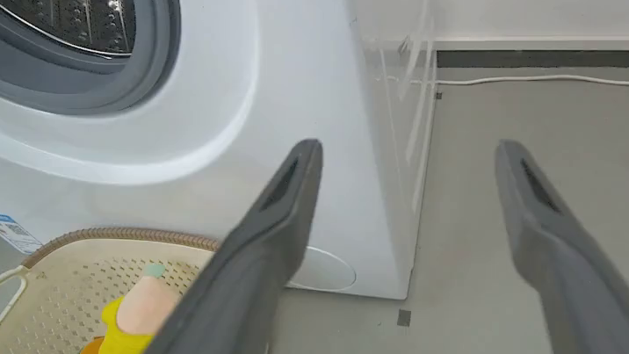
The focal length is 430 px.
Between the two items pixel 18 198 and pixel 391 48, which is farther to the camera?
pixel 18 198

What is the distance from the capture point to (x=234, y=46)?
13.18 inches

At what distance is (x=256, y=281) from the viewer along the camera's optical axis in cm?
7.8

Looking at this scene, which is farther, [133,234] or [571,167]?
[571,167]

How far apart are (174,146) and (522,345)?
45.3 cm

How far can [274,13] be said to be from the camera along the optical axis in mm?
277

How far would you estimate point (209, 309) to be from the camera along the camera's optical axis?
0.07 m

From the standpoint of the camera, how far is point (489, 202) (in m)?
0.64

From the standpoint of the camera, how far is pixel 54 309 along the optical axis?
0.61 metres

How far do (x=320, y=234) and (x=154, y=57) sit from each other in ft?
0.76

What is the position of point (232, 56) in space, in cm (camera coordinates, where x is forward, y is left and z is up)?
(34.2, 6.3, 9.4)

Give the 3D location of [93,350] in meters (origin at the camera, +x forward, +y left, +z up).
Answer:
(0.564, 0.249, -0.197)

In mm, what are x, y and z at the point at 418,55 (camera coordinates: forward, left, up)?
(548, -137, 162)

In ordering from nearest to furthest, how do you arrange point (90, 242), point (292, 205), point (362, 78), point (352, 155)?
point (292, 205) < point (362, 78) < point (352, 155) < point (90, 242)

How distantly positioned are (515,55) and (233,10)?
2.205ft

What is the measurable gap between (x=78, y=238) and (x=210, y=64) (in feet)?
1.13

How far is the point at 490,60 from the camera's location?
809 millimetres

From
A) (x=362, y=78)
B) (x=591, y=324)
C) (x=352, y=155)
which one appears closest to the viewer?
(x=591, y=324)

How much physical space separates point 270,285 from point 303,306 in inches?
21.80

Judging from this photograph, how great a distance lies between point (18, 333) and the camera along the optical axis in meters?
0.57

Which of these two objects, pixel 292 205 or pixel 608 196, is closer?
pixel 292 205

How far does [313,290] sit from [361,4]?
443 millimetres

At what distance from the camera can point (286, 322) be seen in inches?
23.85
